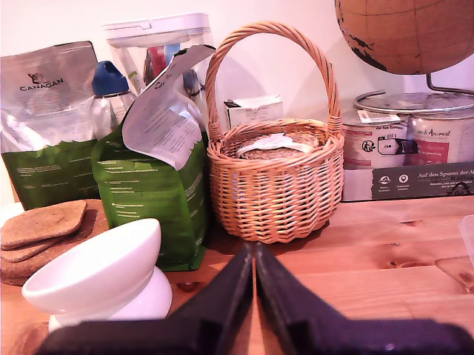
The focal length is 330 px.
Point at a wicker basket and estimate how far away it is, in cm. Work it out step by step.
Pixel: (274, 185)
Edge pixels: (273, 22), (277, 241)
Size in pixels = √((277 − 273)² + (241 − 22)²) = 219 px
Real size ≈ 26.1 cm
Depth = focal length × real size ÷ size in pixels = 330 × 26.1 ÷ 219 = 39.3 cm
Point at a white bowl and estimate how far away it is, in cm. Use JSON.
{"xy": [103, 273], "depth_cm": 26.8}
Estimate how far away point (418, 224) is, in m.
0.428
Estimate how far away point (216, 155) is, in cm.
41.7
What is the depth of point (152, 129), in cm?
37.1
